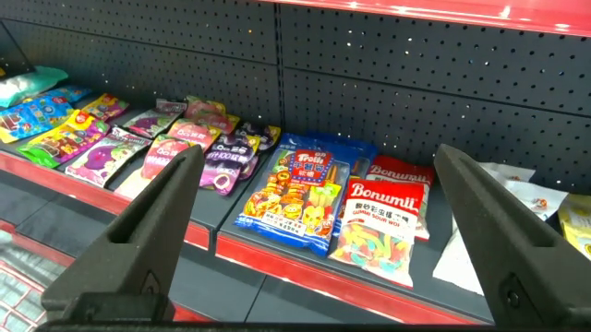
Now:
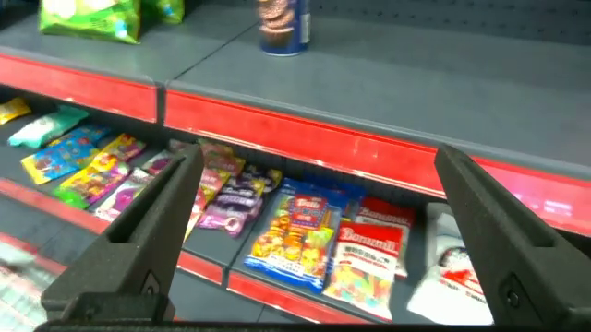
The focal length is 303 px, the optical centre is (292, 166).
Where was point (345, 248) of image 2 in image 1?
[356, 205]
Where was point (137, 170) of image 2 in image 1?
[117, 129]
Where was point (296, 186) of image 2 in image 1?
[297, 141]
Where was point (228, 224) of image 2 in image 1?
[217, 182]
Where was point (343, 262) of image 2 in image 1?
[354, 220]
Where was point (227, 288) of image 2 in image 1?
[215, 254]
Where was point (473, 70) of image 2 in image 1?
out of view
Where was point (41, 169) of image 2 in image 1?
[7, 127]
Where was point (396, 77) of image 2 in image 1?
out of view
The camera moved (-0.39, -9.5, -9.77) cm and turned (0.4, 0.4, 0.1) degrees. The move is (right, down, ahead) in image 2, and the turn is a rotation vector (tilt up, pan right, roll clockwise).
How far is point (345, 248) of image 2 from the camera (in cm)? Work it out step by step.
Match in image 1: (356, 205)
Lens distortion: small
Without the rotation = (356, 205) rotated by (-0.4, -0.4, -0.1) degrees = (354, 207)
Shift in y = 207 − 248 = -41 px
Pixels from centre = 207 − 166 = 41 px
Depth = (focal length × move down − pixels from centre × move ahead) ÷ shift = (303 × (-9.5) − 41 × (-9.77)) ÷ (-41) = (-2878.5 − (-400.57)) ÷ (-41) = -2477.93 ÷ (-41) = 60.4 cm
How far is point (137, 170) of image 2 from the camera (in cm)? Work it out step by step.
Match in image 1: (117, 129)
Lens distortion: small
Without the rotation = (117, 129) rotated by (-0.4, -0.4, -0.1) degrees = (114, 131)
Shift in y = 131 − 170 = -39 px
Pixels from centre = 131 − 166 = -35 px
Depth = (focal length × move down − pixels from centre × move ahead) ÷ shift = (303 × (-9.5) − (-35) × (-9.77)) ÷ (-39) = (-2878.5 − 341.95) ÷ (-39) = -3220.45 ÷ (-39) = 82.6 cm
